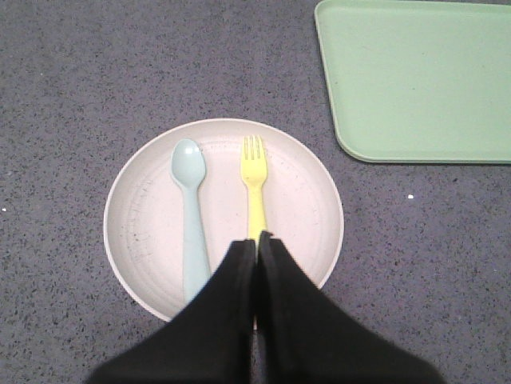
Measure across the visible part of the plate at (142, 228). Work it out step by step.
True size ≈ 19.8 cm
Edges: (104, 238), (335, 187)
Size in the image = √((335 − 104)² + (238 − 187)²) = 237 px
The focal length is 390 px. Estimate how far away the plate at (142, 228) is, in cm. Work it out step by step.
Depth = focal length × true size / size in the image = 390 × 19.8 / 237 = 32.6 cm
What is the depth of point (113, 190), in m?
0.332
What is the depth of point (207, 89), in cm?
44.0
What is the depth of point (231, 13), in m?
0.516
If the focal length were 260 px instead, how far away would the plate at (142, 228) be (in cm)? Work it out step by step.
Depth = focal length × true size / size in the image = 260 × 19.8 / 237 = 21.7 cm
